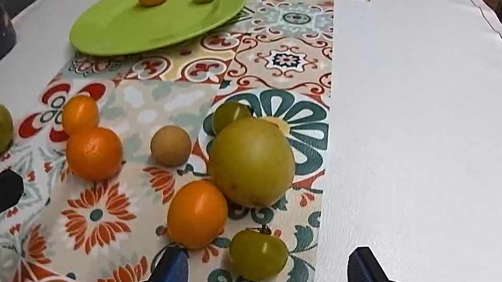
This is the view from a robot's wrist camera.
Prompt: width of the orange at (198,213)? Tell me briefly.
Response: The breadth of the orange at (198,213) is about 1.4 inches.

Prompt: What's the spatial distance between the green plate at (116,25) and the orange at (198,213)? Tell me briefly.
Response: The distance separating the green plate at (116,25) and the orange at (198,213) is roughly 12.1 inches.

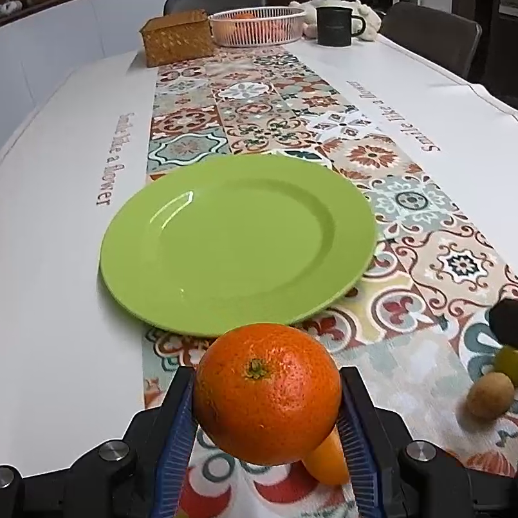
Prompt: What's the spatial distance between the wicker box at (172,38) and the orange at (269,389)? Tell me briefly.
Response: The distance separating the wicker box at (172,38) and the orange at (269,389) is roughly 35.3 inches.

